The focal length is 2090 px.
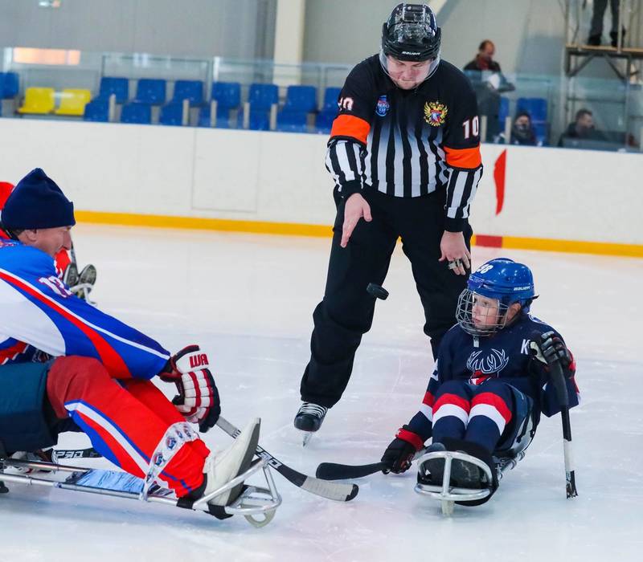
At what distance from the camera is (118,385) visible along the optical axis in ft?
13.3

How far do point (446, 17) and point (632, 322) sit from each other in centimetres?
1195

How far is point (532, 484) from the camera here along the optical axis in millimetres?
5164

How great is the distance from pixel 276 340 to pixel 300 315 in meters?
1.30

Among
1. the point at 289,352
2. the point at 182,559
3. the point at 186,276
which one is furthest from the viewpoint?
the point at 186,276

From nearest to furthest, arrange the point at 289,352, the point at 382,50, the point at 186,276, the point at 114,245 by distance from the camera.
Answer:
the point at 382,50 → the point at 289,352 → the point at 186,276 → the point at 114,245

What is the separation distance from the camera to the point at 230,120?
17.8 metres

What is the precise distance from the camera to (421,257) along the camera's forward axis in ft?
18.7

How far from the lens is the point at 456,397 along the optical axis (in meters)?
4.73

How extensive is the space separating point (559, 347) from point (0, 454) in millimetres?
1258

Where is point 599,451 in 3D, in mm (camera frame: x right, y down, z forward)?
(775, 475, 5809)

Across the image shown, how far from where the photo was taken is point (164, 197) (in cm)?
1773

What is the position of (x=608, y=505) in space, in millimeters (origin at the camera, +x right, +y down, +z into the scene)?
(670, 523, 4863)

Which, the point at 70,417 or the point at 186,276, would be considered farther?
the point at 186,276

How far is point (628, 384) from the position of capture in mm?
7625

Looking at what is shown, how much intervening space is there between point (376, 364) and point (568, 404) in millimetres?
3180

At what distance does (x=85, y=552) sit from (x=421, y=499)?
1.11 metres

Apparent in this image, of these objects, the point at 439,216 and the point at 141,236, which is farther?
the point at 141,236

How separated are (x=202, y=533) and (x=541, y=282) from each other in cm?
909

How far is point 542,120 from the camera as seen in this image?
17.5 meters

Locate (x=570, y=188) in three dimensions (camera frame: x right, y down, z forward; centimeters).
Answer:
(203, -76, 1703)

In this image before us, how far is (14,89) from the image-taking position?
1864 cm
